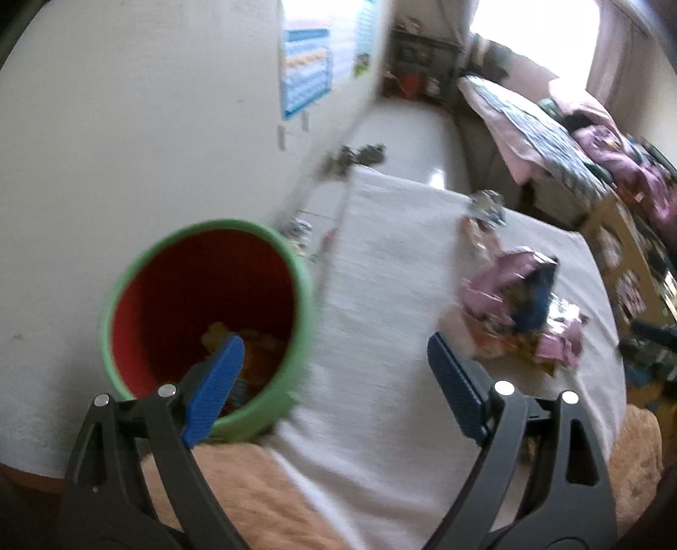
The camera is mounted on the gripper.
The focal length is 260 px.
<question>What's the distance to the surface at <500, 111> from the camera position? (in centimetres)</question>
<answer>Around 84.3 cm.</answer>
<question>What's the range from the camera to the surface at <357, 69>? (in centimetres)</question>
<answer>The surface at <357, 69> sits about 114.0 cm away.</answer>
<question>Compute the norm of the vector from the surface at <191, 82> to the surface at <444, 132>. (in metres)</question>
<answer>Close to 1.850 m.</answer>
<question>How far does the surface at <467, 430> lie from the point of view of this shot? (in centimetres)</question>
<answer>It's 6.2 cm away.</answer>
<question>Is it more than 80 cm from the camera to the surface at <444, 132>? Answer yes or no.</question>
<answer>Yes</answer>
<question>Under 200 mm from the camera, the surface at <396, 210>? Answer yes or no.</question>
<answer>No</answer>
